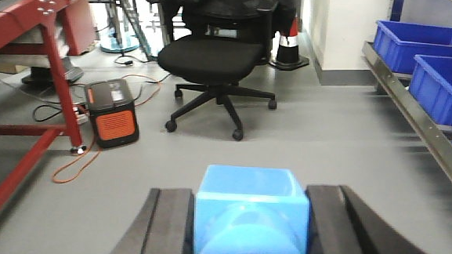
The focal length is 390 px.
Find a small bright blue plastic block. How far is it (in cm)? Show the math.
Position in the image: (251, 209)
Endpoints: (194, 231), (306, 235)
Apparent size = √((306 − 194)² + (235 − 231)²) = 112 px
Real size ≈ 2.8 cm
Distance from the camera = focal length × real size / apparent size = 390 × 2.8 / 112 = 9.8 cm
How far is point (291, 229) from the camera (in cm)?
9.7
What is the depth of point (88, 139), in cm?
205.2
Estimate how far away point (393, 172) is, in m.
1.808
